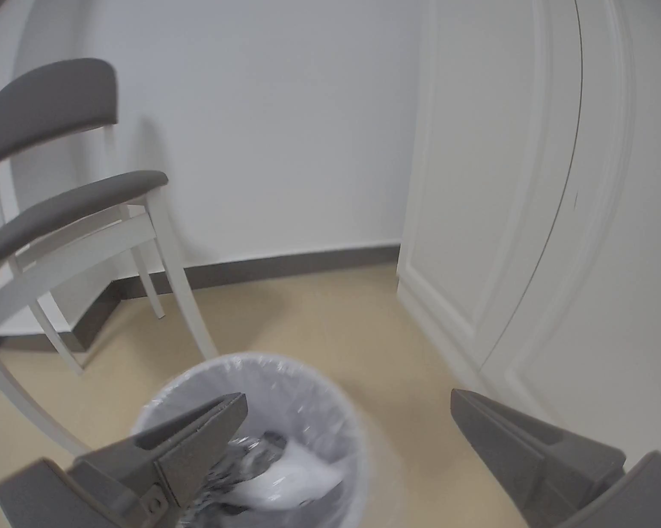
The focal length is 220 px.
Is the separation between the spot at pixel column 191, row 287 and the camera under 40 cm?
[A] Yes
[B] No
B

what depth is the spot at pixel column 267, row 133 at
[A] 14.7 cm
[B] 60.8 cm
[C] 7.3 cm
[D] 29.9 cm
B

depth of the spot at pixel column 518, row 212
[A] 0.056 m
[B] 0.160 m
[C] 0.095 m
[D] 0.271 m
D

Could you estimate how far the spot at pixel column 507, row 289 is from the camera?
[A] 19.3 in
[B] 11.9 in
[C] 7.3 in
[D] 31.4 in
B

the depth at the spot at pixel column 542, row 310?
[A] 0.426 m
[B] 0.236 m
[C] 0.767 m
B

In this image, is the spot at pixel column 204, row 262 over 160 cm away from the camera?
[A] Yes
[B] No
B

